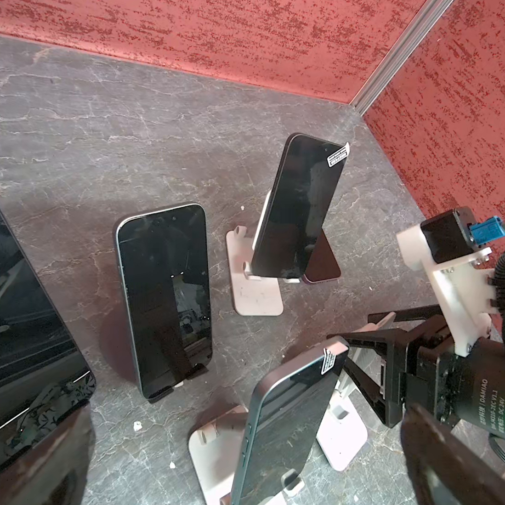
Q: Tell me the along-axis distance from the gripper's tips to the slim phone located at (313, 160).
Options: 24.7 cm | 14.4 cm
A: 24.7 cm
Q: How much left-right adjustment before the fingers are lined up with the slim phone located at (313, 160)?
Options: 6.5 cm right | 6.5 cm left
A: 6.5 cm right
